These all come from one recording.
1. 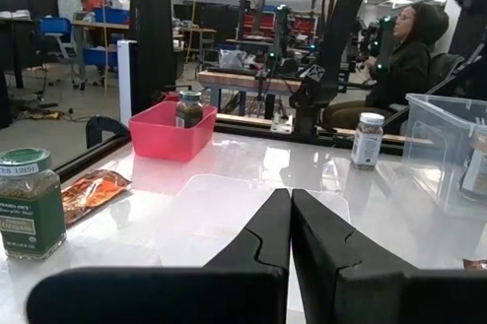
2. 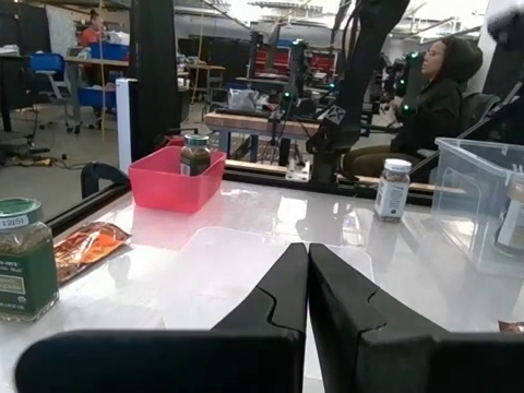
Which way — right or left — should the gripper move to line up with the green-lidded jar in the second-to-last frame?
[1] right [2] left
[2]
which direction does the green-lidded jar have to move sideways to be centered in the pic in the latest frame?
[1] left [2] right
[2]
